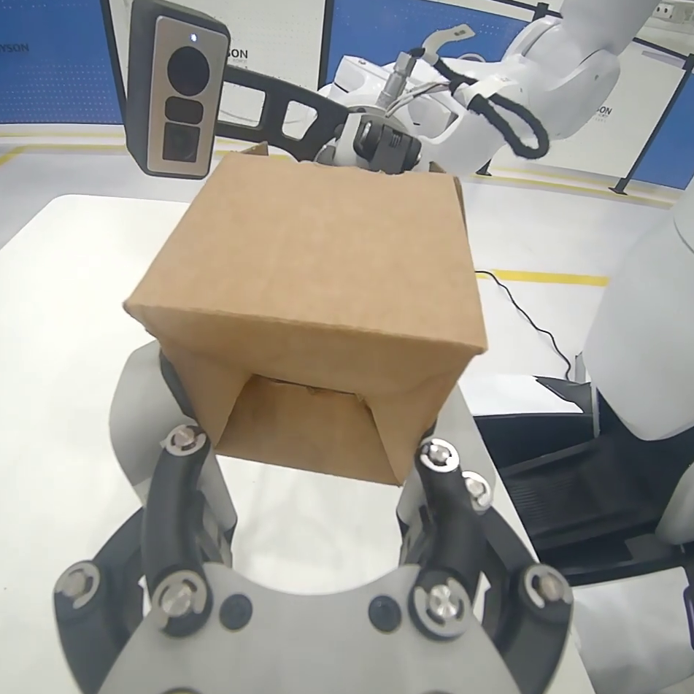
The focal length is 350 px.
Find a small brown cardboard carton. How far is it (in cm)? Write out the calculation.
Location: (309, 303)
Edge pixels: (140, 282), (485, 340)
Span in pixels = √((485 − 140)² + (340 − 282)²) = 350 px
True span ≈ 7.9 cm
Depth = focal length × true span / span in pixels = 350 × 7.9 / 350 = 7.9 cm
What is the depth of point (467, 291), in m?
0.08
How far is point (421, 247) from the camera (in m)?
0.09
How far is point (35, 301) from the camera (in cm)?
40.7
